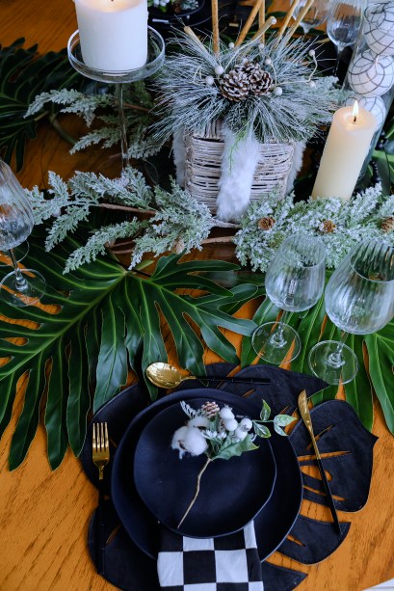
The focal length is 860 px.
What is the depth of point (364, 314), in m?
1.228
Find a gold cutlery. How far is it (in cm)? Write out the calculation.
Location: (318, 457)
Edge pixels: (301, 393), (339, 532)
Apparent span = sqrt((339 - 301)^2 + (532 - 393)^2) = 144 px
Actual span: about 21.2 cm
Depth = focal length * actual span / apparent span = 860 * 21.2 / 144 = 126.6 cm
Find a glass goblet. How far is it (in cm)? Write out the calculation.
Location: (290, 294)
Edge pixels: (270, 362), (307, 235)
Apparent span = sqrt((307 - 270)^2 + (362 - 235)^2) = 132 px
Actual span: about 19.3 cm
Depth = focal length * actual span / apparent span = 860 * 19.3 / 132 = 125.7 cm
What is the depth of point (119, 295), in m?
1.398
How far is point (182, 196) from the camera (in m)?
1.422
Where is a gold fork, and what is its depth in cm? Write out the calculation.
Location: (100, 463)
Edge pixels: (100, 422), (102, 573)
Apparent span = sqrt((102 - 100)^2 + (573 - 422)^2) = 151 px
Actual span: about 21.0 cm
Depth = focal length * actual span / apparent span = 860 * 21.0 / 151 = 119.6 cm
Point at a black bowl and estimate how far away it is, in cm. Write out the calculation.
Location: (217, 481)
Edge pixels: (136, 450), (263, 504)
Apparent span = sqrt((263 - 136)^2 + (504 - 450)^2) = 138 px
Actual span: about 18.6 cm
Depth = focal length * actual span / apparent span = 860 * 18.6 / 138 = 115.9 cm
